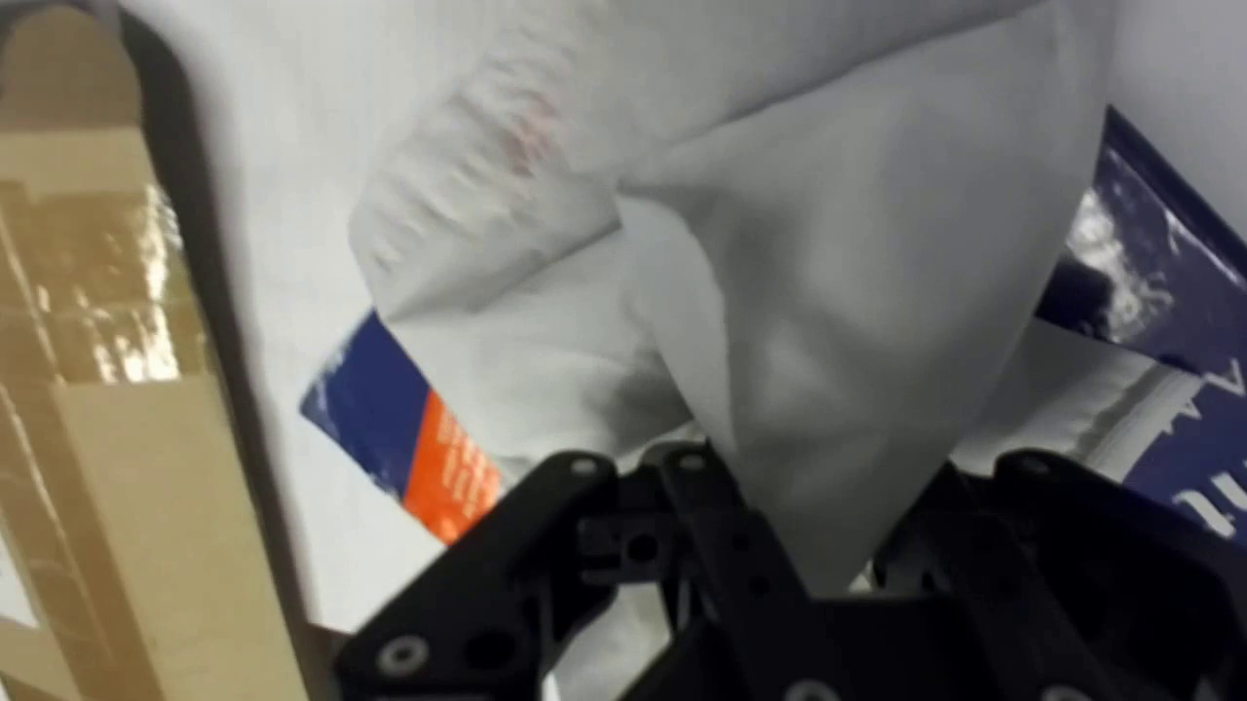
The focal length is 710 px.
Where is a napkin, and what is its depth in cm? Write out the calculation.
Location: (856, 243)
Opposite edges: (425, 103), (1029, 319)
Apparent size = √((1029 − 425)² + (319 − 103)²) = 641 px
Real size ≈ 13.2 cm
Distance = focal length × real size ÷ apparent size = 710 × 13.2 ÷ 641 = 14.6 cm
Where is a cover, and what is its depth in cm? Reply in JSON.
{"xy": [359, 394], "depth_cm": 18.9}
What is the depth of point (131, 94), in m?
0.159
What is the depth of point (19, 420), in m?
0.195
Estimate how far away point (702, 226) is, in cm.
13.8
